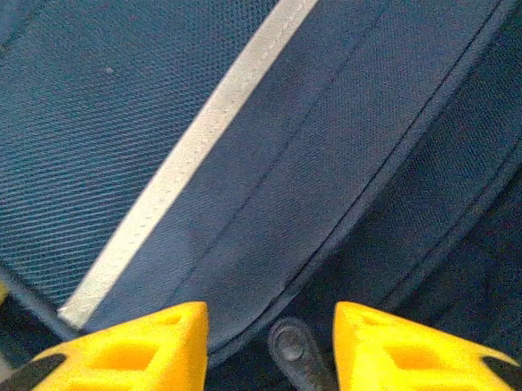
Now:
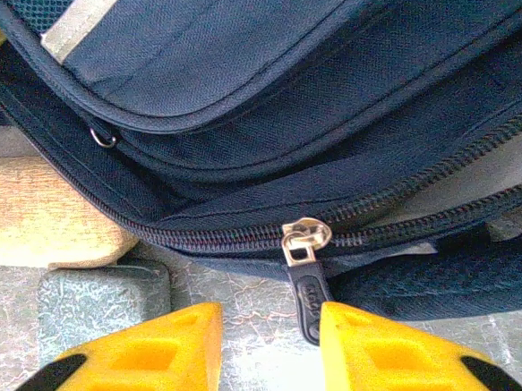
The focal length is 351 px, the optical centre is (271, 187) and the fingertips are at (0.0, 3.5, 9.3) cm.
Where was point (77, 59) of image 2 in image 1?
[94, 323]
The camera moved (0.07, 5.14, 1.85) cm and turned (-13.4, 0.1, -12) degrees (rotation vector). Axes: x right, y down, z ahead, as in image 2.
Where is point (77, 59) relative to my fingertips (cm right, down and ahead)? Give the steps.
In image 1: (94, 323)
Lens distortion: small
Without the rotation = (94, 323) rotated by (13.4, -0.1, 12) degrees = (87, 199)
Shift in y = 199 - 59 = 140 px
Pixels from centre = 199 - 187 = 12 px
Depth = (focal length * move down - pixels from centre * move ahead) / shift = (351 * 5.14 - 12 * 1.85) / 140 = (1804.14 - 22.2) / 140 = 1781.94 / 140 = 12.7 cm
Right of the camera = (x - centre x) * depth / focal length = (77 - 271) * 12.7 / 351 = -7.0 cm
Down from the camera = (y - centre y) * depth / focal length = (59 - 187) * 12.7 / 351 = -4.6 cm
Offset = (right, down, depth) - fingertips = (-7.0, -4.6, 12.7) - (0.0, 3.5, 9.3) = (-7.0, -8.1, 3.4) cm
Between the fingers? no
